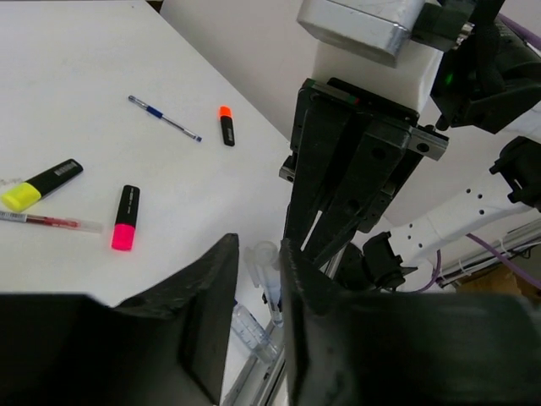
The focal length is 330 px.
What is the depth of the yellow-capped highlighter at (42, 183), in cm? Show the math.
Real span ≈ 10.2 cm
Edges: (7, 206), (76, 162)
Span in pixels = √((76 - 7)² + (206 - 162)²) = 82 px
Distance = focal length · real span / span in pixels = 330 · 10.2 / 82 = 41.0 cm
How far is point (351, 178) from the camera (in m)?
0.17
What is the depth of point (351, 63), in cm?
15.9
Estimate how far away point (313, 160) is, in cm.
17.9
